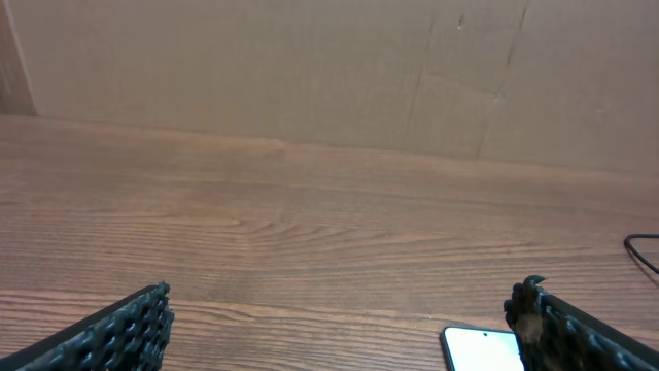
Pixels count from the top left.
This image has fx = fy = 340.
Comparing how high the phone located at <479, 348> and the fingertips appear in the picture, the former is lower.
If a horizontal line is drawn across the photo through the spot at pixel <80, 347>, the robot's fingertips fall above it.
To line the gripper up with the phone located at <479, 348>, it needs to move 12.4cm right.
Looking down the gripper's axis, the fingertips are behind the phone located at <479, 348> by 11.7cm.
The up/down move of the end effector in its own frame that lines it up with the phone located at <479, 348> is 17.0cm down.
